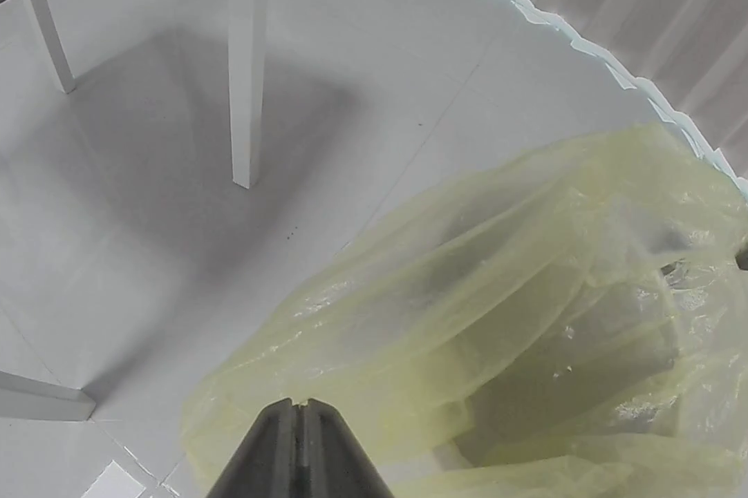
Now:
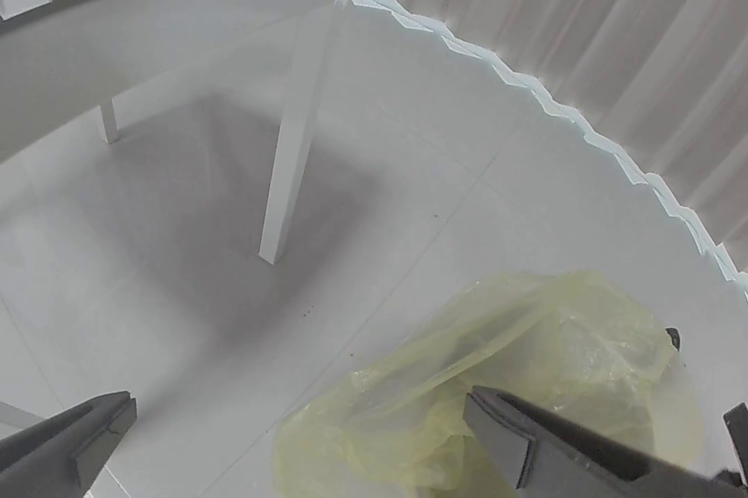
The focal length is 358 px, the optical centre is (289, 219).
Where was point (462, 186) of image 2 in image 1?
[445, 94]
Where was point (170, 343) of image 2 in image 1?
[148, 284]
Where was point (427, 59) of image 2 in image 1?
out of view
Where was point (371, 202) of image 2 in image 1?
[349, 117]
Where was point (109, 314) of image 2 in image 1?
[83, 264]
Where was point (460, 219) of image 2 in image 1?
[446, 128]
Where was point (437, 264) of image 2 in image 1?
[425, 174]
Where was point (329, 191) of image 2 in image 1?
[303, 110]
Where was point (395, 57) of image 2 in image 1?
out of view
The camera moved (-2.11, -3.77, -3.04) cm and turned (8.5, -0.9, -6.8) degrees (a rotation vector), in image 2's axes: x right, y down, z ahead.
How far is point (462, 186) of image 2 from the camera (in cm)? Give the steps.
Same point in image 1: (445, 94)
Lens distortion: too large to triangulate
Estimated depth ≈ 67.2 cm
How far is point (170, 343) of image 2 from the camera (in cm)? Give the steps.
Same point in image 1: (148, 284)
Lens distortion: too large to triangulate
Estimated depth ≈ 40.8 cm
